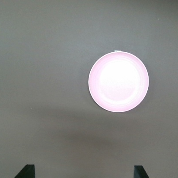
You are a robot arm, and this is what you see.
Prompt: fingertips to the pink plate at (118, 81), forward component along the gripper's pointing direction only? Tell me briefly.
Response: The pink plate at (118, 81): 412 mm.

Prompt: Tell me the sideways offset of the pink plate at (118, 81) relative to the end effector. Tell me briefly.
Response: It comes to 87 mm to the right.

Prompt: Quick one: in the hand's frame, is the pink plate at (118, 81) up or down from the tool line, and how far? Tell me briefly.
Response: That's 108 mm up, gripper frame.

